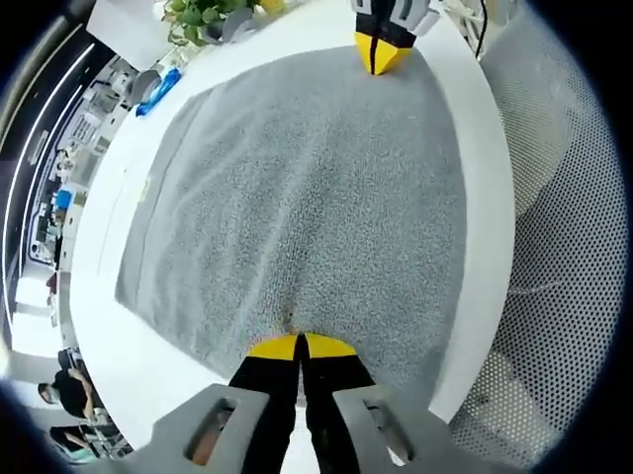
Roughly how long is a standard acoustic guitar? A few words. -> about one metre
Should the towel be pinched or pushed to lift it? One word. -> Pinched
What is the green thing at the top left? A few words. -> a leafy plant
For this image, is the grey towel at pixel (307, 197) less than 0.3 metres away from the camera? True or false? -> True.
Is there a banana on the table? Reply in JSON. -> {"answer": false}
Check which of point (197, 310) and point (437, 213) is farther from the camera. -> Point (197, 310).
